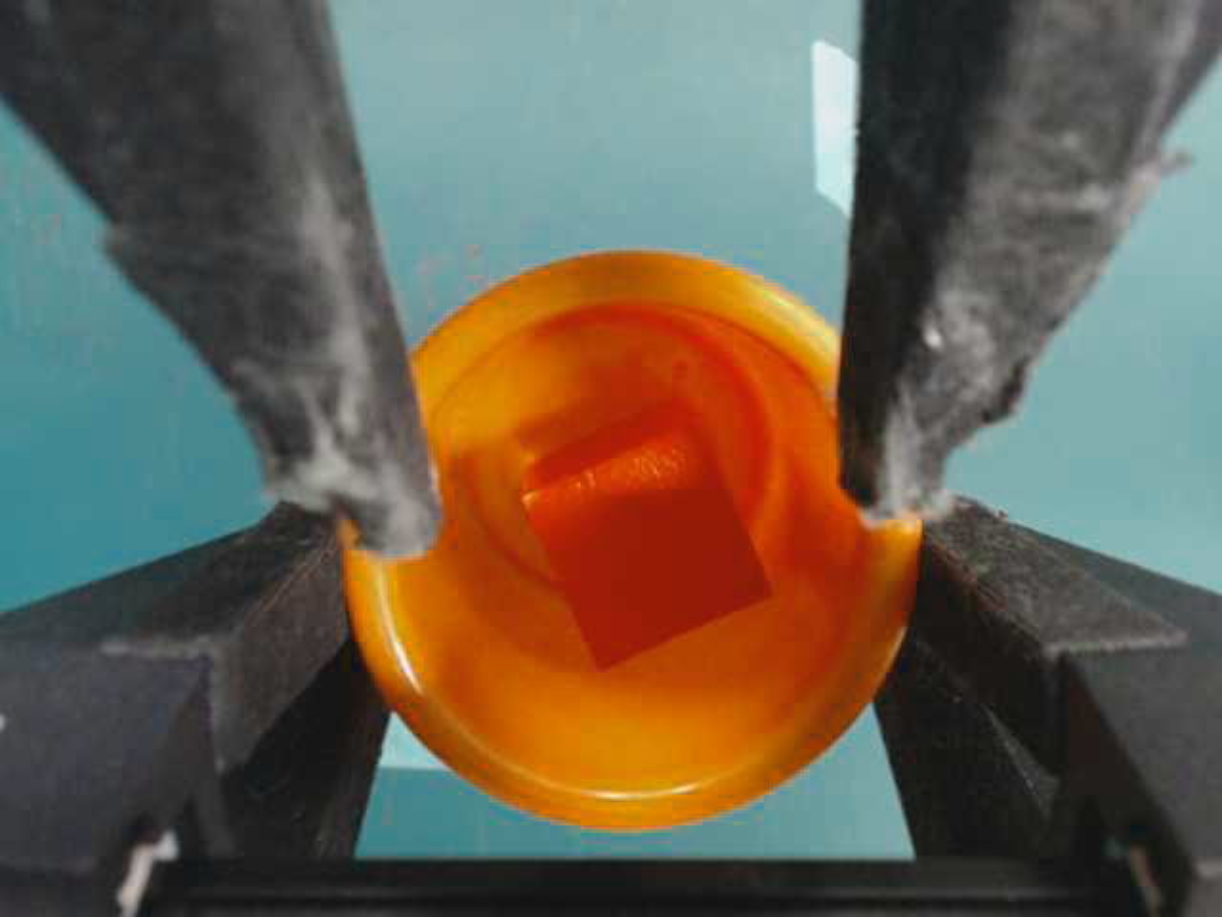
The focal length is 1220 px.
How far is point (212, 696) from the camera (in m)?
0.103
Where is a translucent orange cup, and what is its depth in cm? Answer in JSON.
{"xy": [631, 765], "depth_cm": 11.9}
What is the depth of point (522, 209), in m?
0.262
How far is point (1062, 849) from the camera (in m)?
0.092
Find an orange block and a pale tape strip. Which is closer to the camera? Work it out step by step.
Orange block: at (646, 545), depth ~ 11.4 cm
Pale tape strip: at (833, 125), depth ~ 26.4 cm
Depths: 11.4 < 26.4
Answer: orange block
